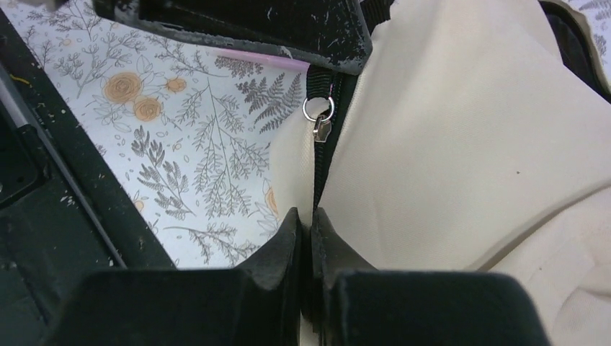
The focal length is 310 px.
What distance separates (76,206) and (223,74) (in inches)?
7.51

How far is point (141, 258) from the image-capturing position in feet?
0.884

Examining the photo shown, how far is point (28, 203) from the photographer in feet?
0.921

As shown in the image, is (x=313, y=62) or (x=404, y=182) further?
(x=404, y=182)

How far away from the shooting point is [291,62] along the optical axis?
32.9cm

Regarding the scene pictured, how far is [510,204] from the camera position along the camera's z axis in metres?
0.197

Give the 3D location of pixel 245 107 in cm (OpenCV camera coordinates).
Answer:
(-6.5, -7.2, 32.3)

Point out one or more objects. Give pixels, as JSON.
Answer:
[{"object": "ring", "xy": [319, 119]}]

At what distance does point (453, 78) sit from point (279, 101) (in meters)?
0.177

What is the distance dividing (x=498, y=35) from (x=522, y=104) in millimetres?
48

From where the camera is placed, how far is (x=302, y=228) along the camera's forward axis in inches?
4.55

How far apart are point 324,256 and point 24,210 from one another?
1.064ft

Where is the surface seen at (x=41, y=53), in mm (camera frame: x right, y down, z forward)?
(-296, -136, 342)

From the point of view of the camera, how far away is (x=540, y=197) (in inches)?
7.79

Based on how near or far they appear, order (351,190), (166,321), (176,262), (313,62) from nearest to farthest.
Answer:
(166,321) < (313,62) < (351,190) < (176,262)

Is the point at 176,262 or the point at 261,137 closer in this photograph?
the point at 176,262

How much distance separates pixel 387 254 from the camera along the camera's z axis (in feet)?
0.619

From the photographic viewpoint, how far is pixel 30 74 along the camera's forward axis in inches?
13.20
